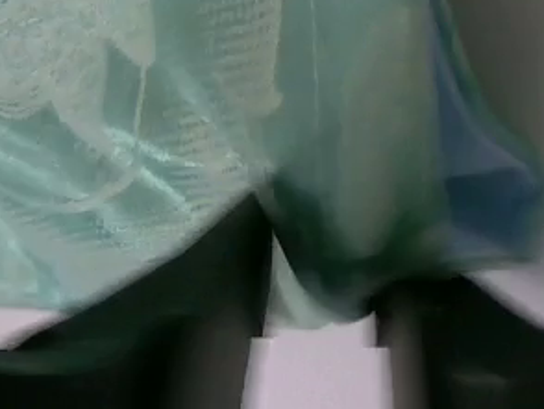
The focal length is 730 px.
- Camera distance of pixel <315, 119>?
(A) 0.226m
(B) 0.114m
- B
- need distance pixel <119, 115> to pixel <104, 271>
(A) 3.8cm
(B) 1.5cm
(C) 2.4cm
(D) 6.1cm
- D
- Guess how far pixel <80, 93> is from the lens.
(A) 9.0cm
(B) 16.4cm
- B
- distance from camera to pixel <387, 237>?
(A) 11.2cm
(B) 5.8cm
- A
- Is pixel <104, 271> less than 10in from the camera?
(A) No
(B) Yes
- B
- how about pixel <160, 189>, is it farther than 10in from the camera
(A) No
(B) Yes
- A
